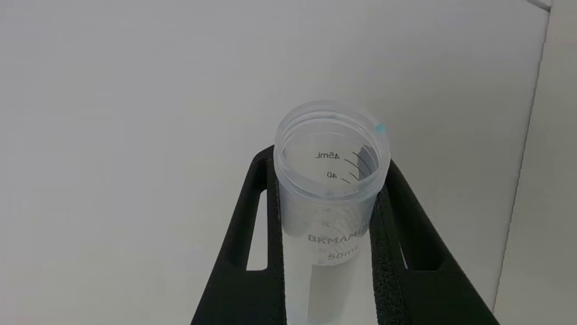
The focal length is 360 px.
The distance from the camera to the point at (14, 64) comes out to 281 mm.
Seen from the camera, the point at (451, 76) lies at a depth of 347 mm.
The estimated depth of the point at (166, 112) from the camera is 290 mm.
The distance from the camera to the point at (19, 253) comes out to 279 mm.
